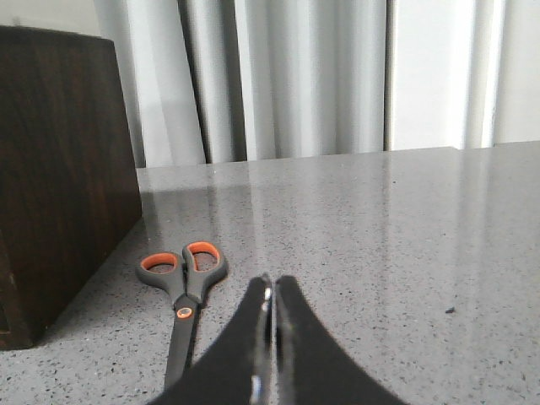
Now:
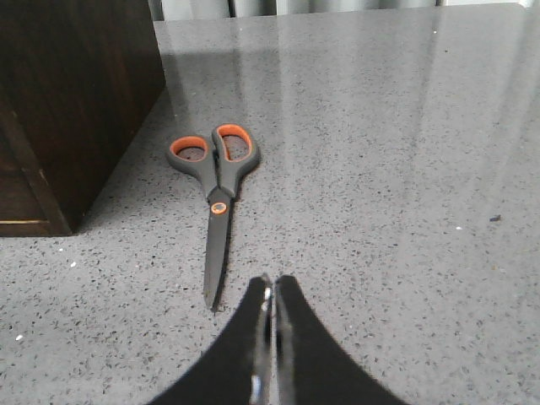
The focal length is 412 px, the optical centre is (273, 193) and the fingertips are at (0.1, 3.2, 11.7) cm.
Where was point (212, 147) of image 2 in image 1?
[181, 261]
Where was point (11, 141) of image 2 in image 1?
out of view
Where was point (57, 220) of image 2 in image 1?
[19, 330]
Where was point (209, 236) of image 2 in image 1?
[173, 339]
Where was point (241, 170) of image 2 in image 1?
[209, 278]
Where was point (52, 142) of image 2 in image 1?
[26, 250]
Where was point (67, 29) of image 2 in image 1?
[57, 156]
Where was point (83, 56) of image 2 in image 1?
[68, 180]
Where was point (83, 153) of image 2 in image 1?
[55, 265]
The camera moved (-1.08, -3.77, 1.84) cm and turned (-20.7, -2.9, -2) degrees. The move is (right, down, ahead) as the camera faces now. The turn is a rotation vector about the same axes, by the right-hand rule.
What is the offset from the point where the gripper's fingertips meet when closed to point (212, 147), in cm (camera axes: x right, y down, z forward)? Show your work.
Match in image 1: (181, 261)
Lens distortion: small
Corrected for the turn = (181, 261) rotated by (20.7, 2.9, 2) degrees = (203, 108)
Shift in y = 108 - 147 = -39 px
Pixels from centre = 108 - 193 = -85 px
Depth = (focal length × move down - pixels from centre × move ahead) / shift = (412 × (-3.77) - (-85) × 1.84) / (-39) = (-1553.24 - (-156.4)) / (-39) = -1396.84 / (-39) = 35.8 cm
Right of the camera = (x - centre x) × depth / focal length = (212 - 273) × 35.8 / 412 = -5.3 cm
Down from the camera = (y - centre y) × depth / focal length = (147 - 193) × 35.8 / 412 = -4.0 cm
From the fingertips = (right, down, depth) - fingertips = (-5.3, -4.0, 35.8) - (0.1, 3.2, 11.7) = (-5.4, -7.2, 24.1) cm
Between the fingers? no
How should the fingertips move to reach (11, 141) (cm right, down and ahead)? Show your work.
Match in image 1: out of view, so can't triangulate
Estimated depth ≈ 24.2 cm
Right of the camera ≈ -15.2 cm
Down from the camera ≈ -3.0 cm
From the fingertips = (right, down, depth) - fingertips = (-15.2, -3.0, 24.2) - (0.1, 3.2, 11.7) = (-15.3, -6.2, 12.5) cm
Between the fingers? no
